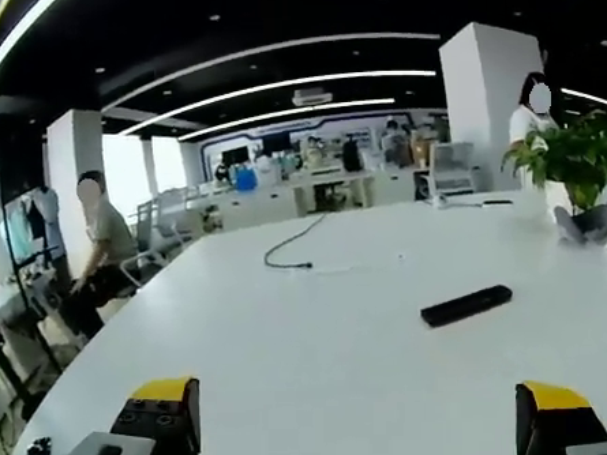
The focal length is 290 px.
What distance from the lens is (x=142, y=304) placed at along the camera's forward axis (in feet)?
1.969

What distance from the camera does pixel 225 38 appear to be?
8.391ft

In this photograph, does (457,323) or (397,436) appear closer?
(397,436)

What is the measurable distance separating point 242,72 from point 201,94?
2.782 feet

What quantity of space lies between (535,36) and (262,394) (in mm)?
4005

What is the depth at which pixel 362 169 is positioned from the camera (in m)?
3.245

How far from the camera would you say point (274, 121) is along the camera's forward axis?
4.468 m

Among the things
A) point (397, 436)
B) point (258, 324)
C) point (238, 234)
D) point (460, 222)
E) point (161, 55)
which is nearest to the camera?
point (397, 436)

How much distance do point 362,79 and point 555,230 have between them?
4.440 metres

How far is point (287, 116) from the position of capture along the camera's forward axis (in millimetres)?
4470

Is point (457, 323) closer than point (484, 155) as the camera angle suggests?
Yes

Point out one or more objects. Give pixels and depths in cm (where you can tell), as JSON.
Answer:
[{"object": "black remote control", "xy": [465, 305], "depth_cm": 35.0}, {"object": "black cable", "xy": [298, 266]}, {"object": "white pillar", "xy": [486, 94], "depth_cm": 224.5}, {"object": "white table", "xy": [322, 367], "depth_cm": 31.9}]

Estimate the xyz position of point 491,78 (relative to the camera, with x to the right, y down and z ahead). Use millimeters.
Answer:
(1815, -1578, 2186)

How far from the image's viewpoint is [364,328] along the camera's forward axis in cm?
37.7

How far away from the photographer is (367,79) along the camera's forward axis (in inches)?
166.33

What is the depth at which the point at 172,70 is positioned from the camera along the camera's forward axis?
2.909m

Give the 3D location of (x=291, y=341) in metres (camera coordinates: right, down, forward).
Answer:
(-0.022, 0.159, 0.385)

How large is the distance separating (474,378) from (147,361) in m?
0.457
